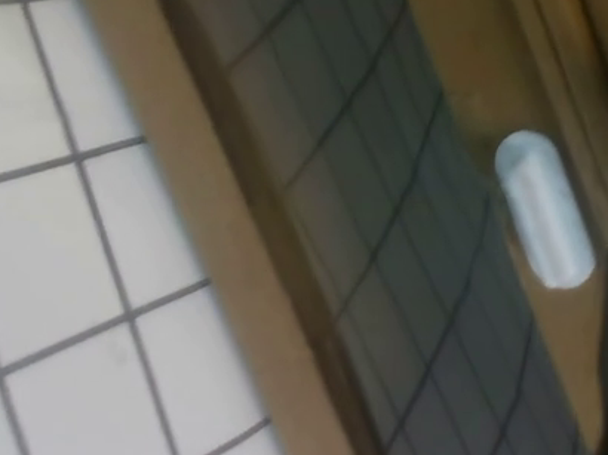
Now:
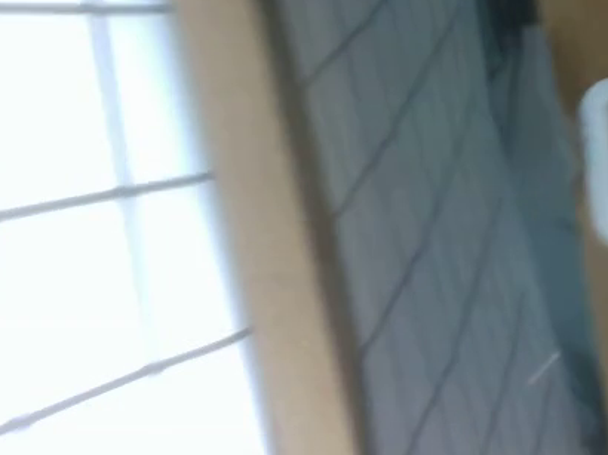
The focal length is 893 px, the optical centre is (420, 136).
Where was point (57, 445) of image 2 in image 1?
out of view
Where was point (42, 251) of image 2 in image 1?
[59, 384]
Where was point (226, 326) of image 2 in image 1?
[252, 414]
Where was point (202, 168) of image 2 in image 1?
[199, 276]
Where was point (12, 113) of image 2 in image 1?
[11, 268]
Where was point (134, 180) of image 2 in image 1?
[137, 300]
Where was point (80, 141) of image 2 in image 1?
[80, 278]
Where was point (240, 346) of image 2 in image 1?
[270, 429]
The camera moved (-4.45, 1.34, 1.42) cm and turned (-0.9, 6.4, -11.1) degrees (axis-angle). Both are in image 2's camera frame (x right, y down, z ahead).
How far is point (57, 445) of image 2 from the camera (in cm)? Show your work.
Match in image 1: out of view, so can't triangulate
Depth ≈ 22.2 cm
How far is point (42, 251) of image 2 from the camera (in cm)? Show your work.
Match in image 1: (59, 384)
Lens distortion: small
Without the rotation = (59, 384) rotated by (0.9, -6.4, 11.1) degrees = (-104, 295)
Shift in x = -104 - 42 = -146 px
Pixels from centre = -104 - 420 = -524 px
Depth = (focal length * move right - pixels from centre * move ahead) / shift = (893 * (-4.45) - (-524) * 1.42) / (-146) = (-3973.85 - (-744.08)) / (-146) = -3229.77 / (-146) = 22.1 cm
